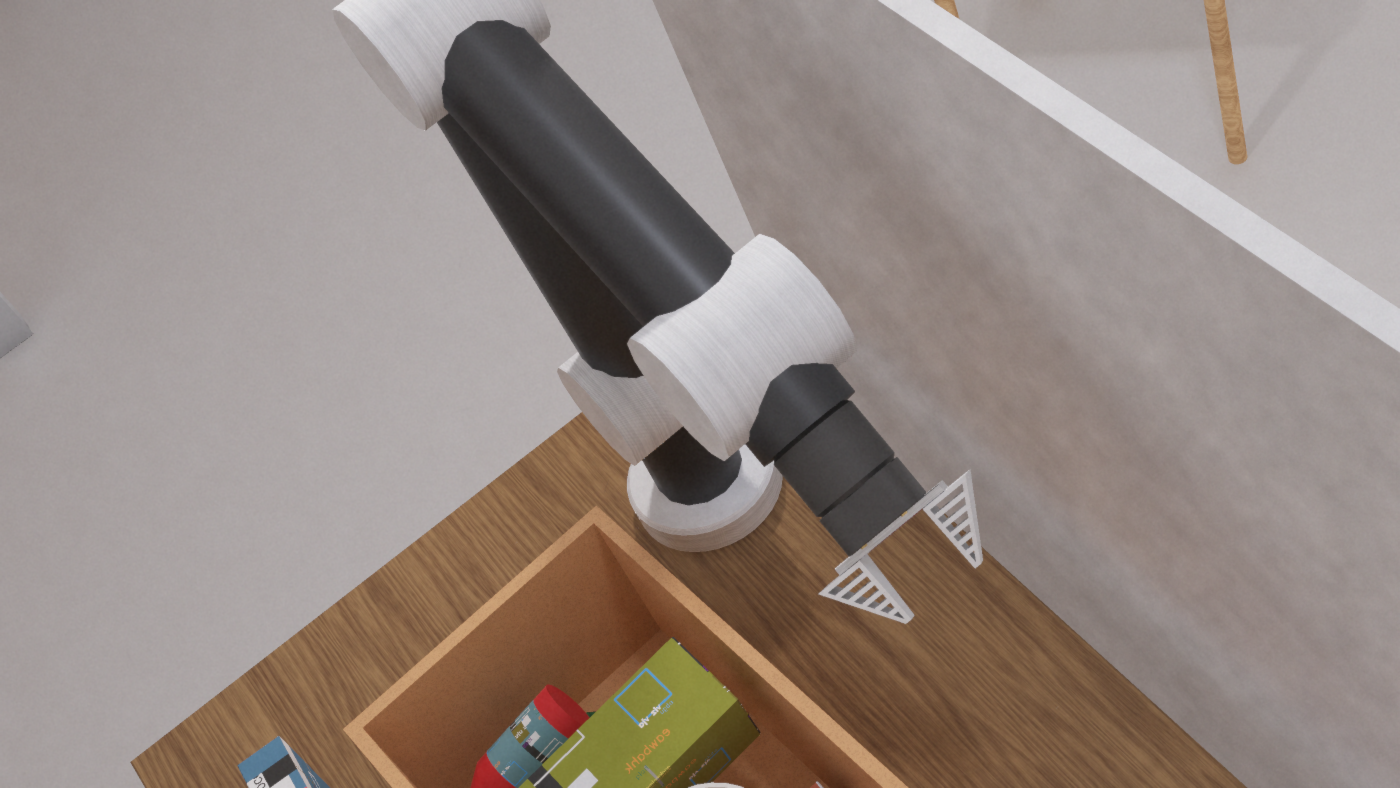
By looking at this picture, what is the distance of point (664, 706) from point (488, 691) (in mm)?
205

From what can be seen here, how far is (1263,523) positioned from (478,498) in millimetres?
802

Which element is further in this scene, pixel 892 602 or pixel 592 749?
pixel 592 749

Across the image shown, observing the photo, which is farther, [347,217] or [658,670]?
[347,217]

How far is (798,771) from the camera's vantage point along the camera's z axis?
63.22 inches

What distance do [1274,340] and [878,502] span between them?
0.289 meters

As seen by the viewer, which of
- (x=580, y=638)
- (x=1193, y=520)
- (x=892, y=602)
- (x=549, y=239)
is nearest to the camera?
(x=892, y=602)

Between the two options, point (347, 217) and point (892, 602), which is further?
point (347, 217)

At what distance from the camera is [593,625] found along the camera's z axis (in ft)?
5.467

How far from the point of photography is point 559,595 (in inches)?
63.76

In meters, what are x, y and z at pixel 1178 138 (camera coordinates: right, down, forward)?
(0.732, -0.391, 3.114)

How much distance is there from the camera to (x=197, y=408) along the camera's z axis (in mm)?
3419

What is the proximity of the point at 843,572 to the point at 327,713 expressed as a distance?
641 millimetres

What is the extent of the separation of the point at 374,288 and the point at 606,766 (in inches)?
82.77

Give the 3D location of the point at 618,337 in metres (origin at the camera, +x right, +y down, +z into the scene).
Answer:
(-0.064, -0.044, 1.590)

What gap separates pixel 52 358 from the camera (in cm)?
360.9

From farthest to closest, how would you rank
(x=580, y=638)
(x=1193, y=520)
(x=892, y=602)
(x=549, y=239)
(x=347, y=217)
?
(x=347, y=217), (x=580, y=638), (x=549, y=239), (x=1193, y=520), (x=892, y=602)

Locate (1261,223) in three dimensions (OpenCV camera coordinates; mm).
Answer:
(298, -91, 1082)

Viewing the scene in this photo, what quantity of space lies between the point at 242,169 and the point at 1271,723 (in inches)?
103.32

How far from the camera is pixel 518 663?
64.18 inches

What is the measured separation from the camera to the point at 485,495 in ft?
6.165

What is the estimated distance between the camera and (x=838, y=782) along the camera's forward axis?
5.029 feet

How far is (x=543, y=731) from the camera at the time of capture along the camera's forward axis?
1568mm
